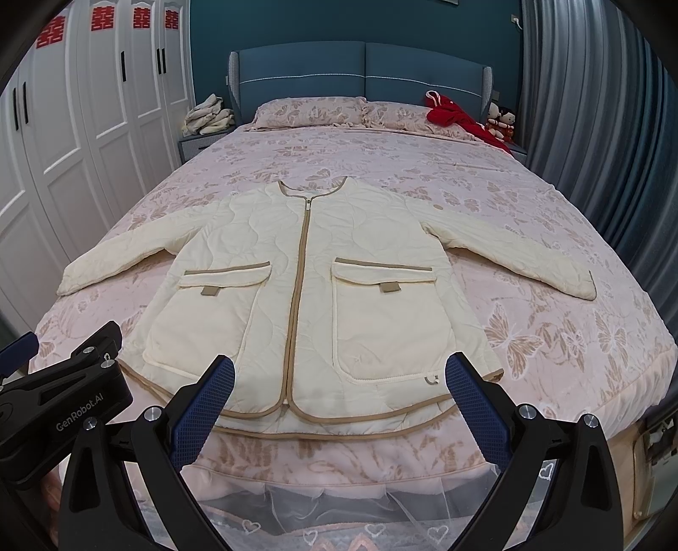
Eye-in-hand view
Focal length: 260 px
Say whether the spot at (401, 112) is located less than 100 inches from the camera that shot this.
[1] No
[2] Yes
2
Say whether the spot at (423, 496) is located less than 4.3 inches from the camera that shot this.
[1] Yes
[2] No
2
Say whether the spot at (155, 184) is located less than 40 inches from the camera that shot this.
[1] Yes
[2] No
2
